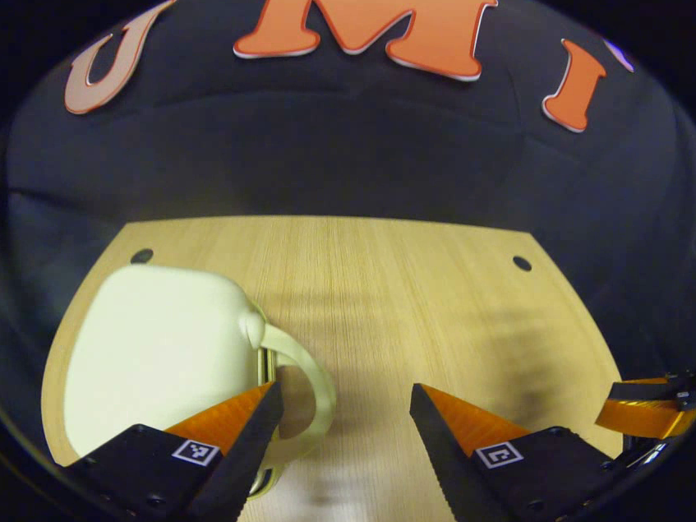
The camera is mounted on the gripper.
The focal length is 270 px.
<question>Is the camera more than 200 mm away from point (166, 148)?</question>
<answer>yes</answer>
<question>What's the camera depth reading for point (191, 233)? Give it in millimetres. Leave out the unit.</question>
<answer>427</answer>
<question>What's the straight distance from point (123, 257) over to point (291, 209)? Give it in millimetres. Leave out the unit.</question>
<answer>377</answer>
